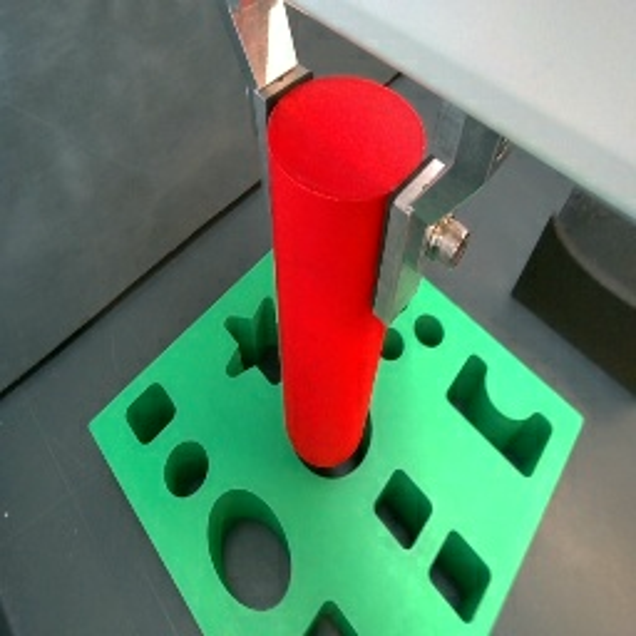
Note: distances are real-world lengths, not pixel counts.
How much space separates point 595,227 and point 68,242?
0.478 metres

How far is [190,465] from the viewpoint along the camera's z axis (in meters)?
0.260

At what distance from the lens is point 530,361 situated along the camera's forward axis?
329 millimetres

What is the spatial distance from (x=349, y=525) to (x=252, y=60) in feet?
0.602

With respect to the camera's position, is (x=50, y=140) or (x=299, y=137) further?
(x=50, y=140)

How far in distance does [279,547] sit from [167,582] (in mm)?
74

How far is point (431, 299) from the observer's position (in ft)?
0.965

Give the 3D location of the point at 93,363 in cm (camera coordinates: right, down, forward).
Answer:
(-18.2, 2.7, 32.4)

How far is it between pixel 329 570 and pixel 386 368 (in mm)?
104

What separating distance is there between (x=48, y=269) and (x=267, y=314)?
18.4 cm

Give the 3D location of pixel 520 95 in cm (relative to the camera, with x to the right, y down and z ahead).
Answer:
(3.5, -2.8, 6.4)

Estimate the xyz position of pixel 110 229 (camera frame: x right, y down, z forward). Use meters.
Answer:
(-0.176, -0.060, 0.341)

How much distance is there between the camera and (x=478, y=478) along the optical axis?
0.235 meters

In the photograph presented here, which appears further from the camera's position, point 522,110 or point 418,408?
point 418,408

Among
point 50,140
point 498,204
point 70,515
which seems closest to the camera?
point 70,515

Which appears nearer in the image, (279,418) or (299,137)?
(299,137)

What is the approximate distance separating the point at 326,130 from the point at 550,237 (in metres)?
0.263

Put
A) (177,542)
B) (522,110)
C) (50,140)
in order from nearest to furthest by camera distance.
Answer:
(522,110) < (177,542) < (50,140)

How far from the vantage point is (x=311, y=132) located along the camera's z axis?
0.123 meters

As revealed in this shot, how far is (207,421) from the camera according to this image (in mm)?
249

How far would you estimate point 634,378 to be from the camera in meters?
0.310

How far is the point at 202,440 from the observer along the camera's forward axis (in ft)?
0.798

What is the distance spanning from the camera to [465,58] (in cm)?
6.7
